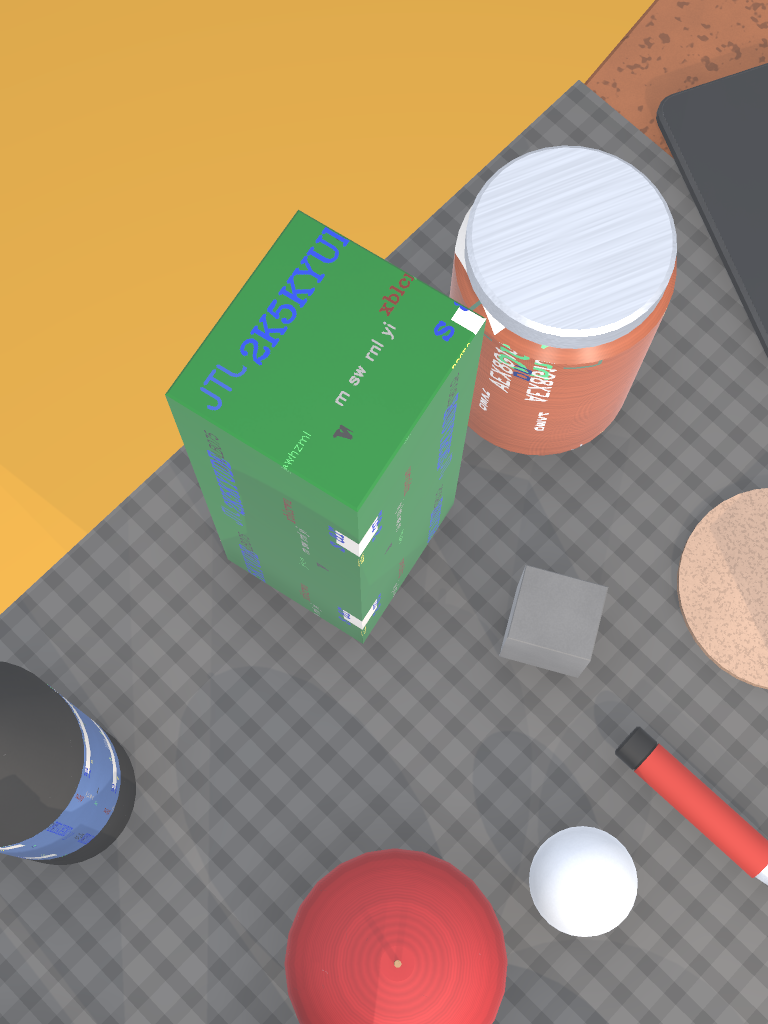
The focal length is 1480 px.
At what distance from the camera does the ball at pixel (x=583, y=881) appear? No need to be exact. approx. 57 centimetres
At what distance from the camera does the block at pixel (x=553, y=621) appear? No need to be exact. approx. 60 centimetres
At what distance from the camera does point (x=703, y=900) appear? No need to be exact. approx. 61 centimetres
At what distance from the camera does the jar at pixel (x=562, y=293) appear? No need to be exact. approx. 54 centimetres
At what distance from the camera does the box at pixel (x=330, y=421) appear? No need to be exact. approx. 45 centimetres
At what distance from the camera does point (x=288, y=956) appear? No need to be exact. approx. 55 centimetres
Which is more close to camera, point (x=671, y=797) or point (x=197, y=5)? point (x=671, y=797)
Please compute the straight-line distance between point (x=535, y=711) and the jar at pixel (x=562, y=293). No need to be exact. approx. 19 centimetres
